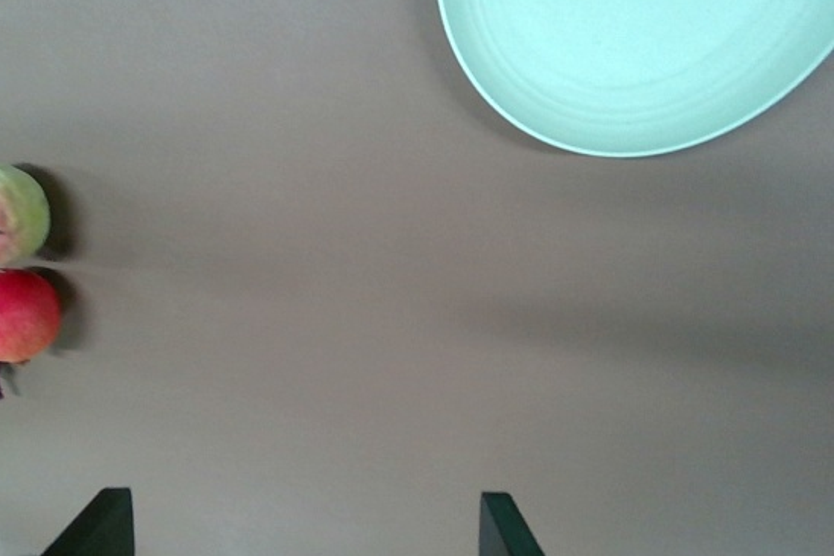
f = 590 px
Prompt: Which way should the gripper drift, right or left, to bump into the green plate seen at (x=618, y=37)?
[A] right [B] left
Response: [A] right

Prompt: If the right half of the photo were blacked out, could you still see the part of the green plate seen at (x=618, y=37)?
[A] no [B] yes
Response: [A] no

